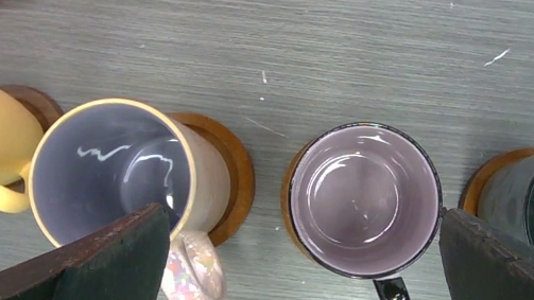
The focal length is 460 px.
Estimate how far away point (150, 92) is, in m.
0.361
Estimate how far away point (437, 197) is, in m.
0.260
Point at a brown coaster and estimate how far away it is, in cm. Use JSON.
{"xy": [240, 176], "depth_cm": 34.4}
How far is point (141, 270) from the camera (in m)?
0.126
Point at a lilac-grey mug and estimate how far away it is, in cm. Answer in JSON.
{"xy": [362, 190], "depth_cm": 34.5}
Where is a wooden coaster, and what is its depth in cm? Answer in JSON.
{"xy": [31, 96], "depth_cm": 35.3}
